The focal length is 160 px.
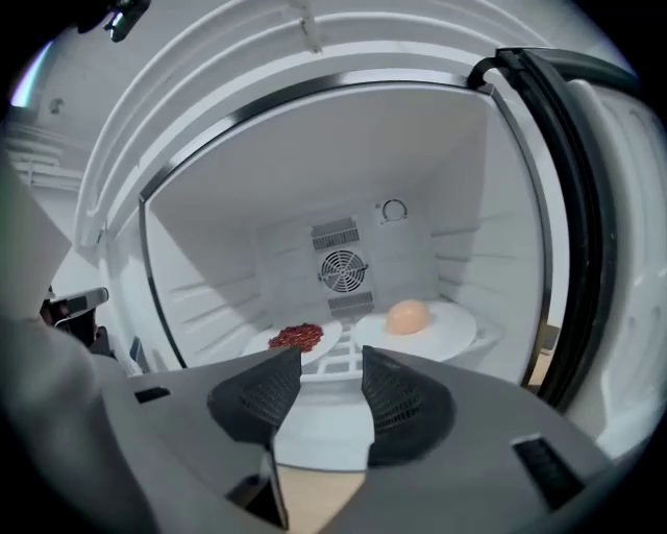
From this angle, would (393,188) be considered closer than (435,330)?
No

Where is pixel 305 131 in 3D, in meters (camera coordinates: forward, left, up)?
(0.102, 0.022, 0.111)

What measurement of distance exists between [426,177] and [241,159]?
0.251m

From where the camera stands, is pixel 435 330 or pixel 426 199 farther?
pixel 426 199

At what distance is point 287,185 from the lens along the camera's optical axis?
18.4cm

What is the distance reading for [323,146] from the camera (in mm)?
124

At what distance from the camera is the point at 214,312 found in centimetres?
18.5

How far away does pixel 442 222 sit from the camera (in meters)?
0.204

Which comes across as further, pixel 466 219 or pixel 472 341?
pixel 466 219

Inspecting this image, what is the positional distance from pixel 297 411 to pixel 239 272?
297 mm

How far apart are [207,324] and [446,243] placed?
1.180 feet

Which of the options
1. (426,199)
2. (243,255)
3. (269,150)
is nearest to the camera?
(269,150)

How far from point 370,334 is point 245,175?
0.242 meters

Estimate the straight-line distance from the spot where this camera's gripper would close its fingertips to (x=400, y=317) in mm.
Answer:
114

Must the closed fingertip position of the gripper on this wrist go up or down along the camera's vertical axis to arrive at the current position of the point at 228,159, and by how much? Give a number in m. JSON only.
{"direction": "up", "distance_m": 0.150}

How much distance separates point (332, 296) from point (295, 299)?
0.079 m

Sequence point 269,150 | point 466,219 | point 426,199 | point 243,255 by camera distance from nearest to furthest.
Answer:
point 269,150
point 466,219
point 426,199
point 243,255

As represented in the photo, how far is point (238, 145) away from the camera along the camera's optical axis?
0.096 m

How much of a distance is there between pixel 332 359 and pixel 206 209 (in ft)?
0.825

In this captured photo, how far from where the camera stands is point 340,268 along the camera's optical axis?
29.4 cm

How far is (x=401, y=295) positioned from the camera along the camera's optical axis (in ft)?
0.954

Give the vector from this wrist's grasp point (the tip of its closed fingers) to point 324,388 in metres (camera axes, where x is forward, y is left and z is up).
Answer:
(0.195, 0.013, -0.215)

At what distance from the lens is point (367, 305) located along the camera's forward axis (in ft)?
0.992

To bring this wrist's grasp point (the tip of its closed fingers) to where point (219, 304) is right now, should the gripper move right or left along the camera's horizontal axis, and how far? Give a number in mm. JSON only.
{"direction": "left", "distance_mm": 161}

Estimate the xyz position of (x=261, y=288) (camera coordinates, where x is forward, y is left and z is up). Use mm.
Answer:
(307, 151, -41)

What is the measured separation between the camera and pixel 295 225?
0.296 meters

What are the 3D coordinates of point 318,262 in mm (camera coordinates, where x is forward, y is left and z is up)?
(299, 29, 12)
